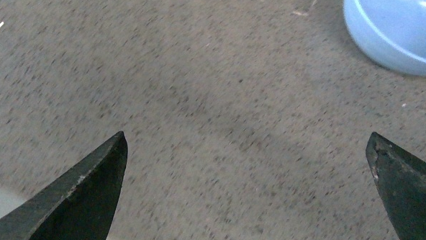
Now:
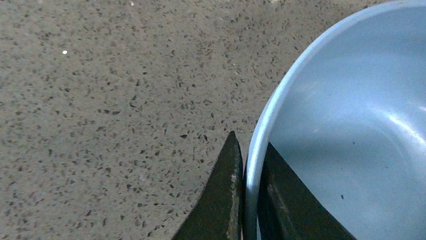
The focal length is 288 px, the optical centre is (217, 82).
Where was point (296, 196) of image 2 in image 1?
on the gripper
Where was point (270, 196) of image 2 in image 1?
on the gripper
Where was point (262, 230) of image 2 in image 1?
on the gripper
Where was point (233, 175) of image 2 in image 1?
on the gripper
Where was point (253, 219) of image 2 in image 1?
on the gripper
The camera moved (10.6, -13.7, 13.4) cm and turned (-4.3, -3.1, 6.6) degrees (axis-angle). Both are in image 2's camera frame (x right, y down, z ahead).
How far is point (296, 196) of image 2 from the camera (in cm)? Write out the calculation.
In image 1: it moves with the camera, so can't triangulate
Estimated depth ≈ 6.9 cm
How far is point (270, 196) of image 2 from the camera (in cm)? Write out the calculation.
In image 1: it moves with the camera, so can't triangulate
Estimated depth ≈ 7.0 cm
